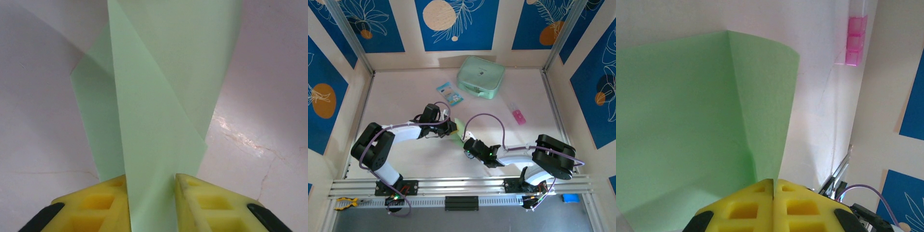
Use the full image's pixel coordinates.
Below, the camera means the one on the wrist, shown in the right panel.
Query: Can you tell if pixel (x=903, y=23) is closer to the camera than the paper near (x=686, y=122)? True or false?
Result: false
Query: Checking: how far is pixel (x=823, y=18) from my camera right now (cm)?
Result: ~25.2 cm
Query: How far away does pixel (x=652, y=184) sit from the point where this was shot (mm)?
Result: ~111 mm
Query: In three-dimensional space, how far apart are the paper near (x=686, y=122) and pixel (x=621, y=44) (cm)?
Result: ~5.2 cm
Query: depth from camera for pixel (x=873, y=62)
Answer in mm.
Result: ~589 mm
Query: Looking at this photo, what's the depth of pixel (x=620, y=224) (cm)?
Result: ~10.2 cm
